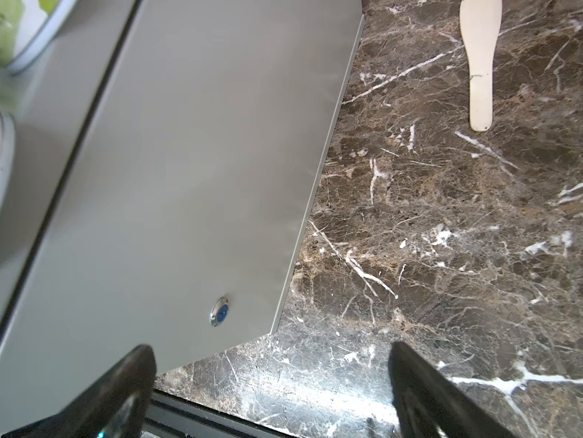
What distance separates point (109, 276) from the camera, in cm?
12.8 cm.
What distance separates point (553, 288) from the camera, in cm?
29.9 cm.
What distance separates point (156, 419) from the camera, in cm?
41.8 cm.
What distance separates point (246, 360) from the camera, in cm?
39.2 cm.
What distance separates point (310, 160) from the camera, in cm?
36.9 cm.
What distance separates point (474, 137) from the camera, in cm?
35.9 cm.
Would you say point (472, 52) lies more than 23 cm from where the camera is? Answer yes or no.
Yes.
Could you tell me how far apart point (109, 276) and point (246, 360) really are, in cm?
32.3 cm.
